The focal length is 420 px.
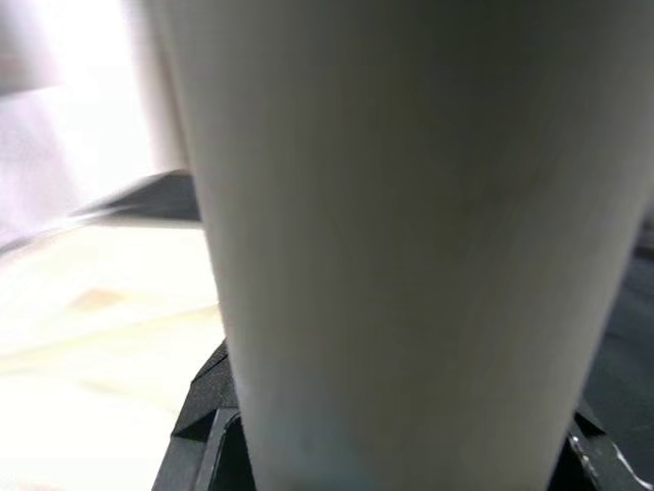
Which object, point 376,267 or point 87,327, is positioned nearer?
point 376,267

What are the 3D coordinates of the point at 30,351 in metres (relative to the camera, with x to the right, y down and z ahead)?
(-0.224, 0.083, 0.307)

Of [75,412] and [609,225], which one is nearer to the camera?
[609,225]

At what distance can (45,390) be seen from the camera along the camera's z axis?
27.5 cm

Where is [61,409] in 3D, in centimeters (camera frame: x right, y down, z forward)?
(-17.0, 10.7, 26.1)

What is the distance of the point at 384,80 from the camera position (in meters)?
0.041

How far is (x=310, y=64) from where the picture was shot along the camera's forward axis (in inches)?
1.66

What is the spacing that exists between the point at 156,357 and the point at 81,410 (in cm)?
5.4

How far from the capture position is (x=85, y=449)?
0.237m

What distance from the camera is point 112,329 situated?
0.324 meters

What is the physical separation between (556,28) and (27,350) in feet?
1.250

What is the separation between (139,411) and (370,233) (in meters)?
0.266

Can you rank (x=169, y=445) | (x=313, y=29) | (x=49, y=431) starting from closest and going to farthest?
(x=313, y=29)
(x=169, y=445)
(x=49, y=431)

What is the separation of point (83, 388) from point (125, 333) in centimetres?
5.1

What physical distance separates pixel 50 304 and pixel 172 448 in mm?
371

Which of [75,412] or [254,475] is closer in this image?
[254,475]

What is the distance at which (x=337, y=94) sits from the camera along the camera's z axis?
4.2cm

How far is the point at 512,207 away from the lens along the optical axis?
0.146 ft

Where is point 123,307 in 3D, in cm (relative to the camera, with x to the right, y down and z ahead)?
(-17.6, 5.7, 35.1)

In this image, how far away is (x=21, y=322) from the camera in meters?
0.339

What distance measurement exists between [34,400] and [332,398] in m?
0.300

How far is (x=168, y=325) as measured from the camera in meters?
0.325

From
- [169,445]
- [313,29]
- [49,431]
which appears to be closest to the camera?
[313,29]
